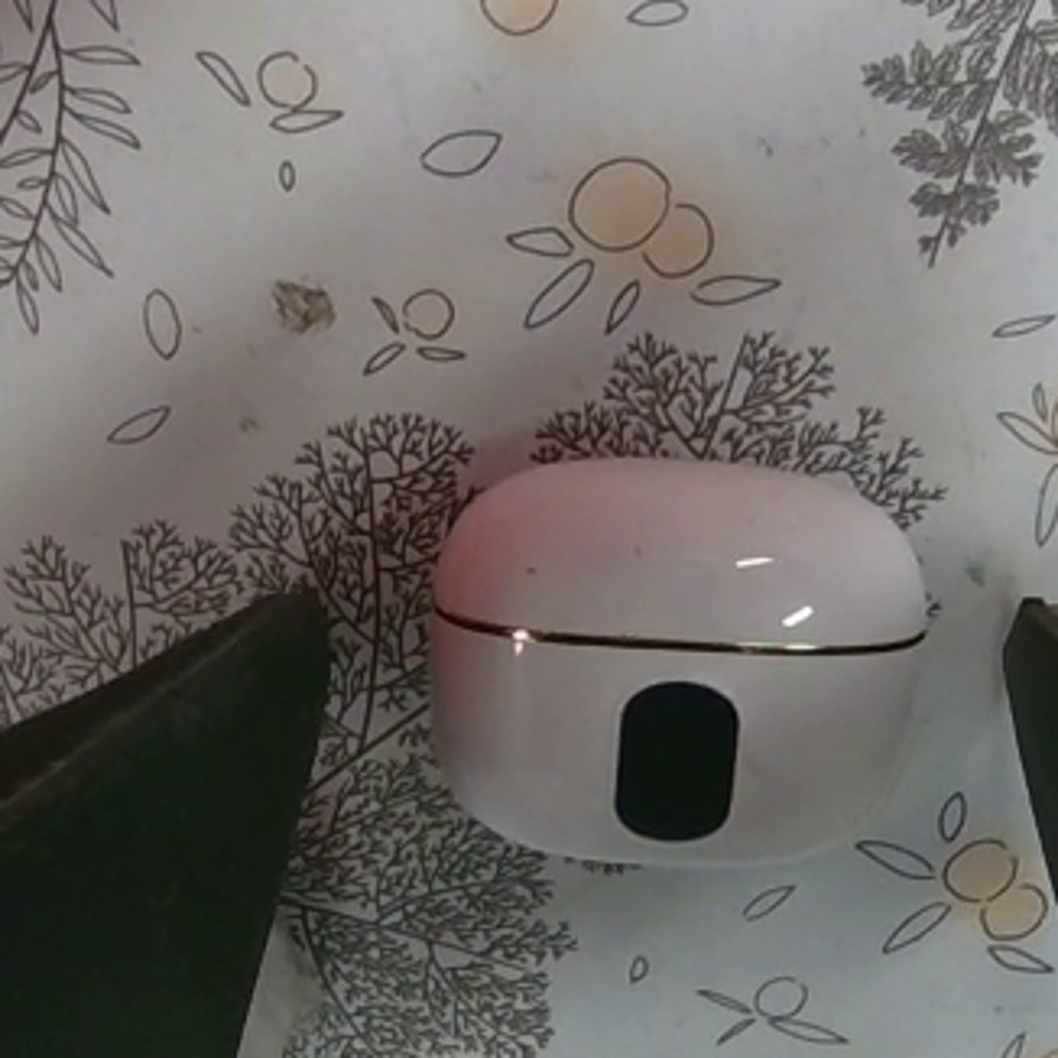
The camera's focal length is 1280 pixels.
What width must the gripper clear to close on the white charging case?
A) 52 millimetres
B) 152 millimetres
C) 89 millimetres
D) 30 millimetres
A

